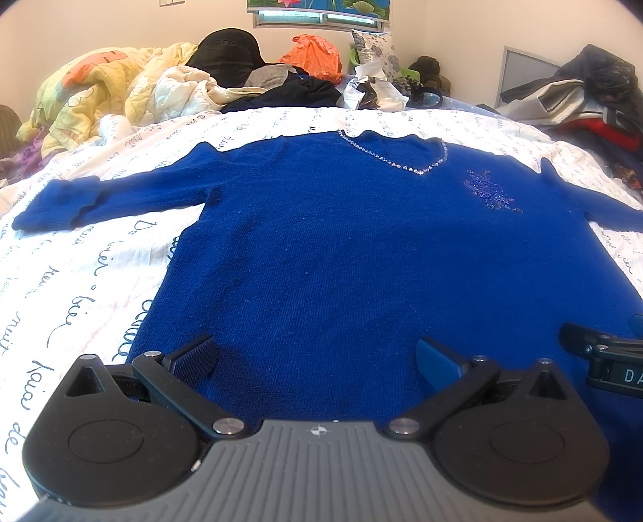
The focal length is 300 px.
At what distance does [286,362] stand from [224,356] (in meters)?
0.032

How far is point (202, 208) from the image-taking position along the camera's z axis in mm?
258

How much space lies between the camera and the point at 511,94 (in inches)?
57.02

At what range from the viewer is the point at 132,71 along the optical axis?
59.0 centimetres

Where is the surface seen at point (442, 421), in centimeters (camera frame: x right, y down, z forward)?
(3.0, 3.7, 6.2)

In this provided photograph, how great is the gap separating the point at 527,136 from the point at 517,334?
729 mm

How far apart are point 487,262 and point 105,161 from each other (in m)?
0.524

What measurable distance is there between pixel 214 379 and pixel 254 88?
77.0 centimetres

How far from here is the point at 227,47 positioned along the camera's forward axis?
0.706m

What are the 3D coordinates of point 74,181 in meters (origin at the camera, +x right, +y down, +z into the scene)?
(-0.326, -0.117, 0.291)

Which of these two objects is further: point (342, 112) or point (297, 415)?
point (342, 112)

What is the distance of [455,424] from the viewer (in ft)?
0.187

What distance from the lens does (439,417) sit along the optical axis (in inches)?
2.45

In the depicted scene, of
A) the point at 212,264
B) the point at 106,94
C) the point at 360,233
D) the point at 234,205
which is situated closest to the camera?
the point at 212,264

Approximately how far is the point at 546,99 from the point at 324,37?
165.6cm

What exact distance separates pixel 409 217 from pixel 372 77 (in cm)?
67.8

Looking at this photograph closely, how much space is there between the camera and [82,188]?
0.918 ft

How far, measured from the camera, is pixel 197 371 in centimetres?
11.4

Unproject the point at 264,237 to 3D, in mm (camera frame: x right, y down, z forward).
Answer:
(-38, -22, 209)

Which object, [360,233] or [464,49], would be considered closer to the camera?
[360,233]

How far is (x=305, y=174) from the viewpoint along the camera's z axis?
308mm

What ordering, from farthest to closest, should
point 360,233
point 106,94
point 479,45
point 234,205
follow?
point 479,45 > point 106,94 > point 234,205 > point 360,233
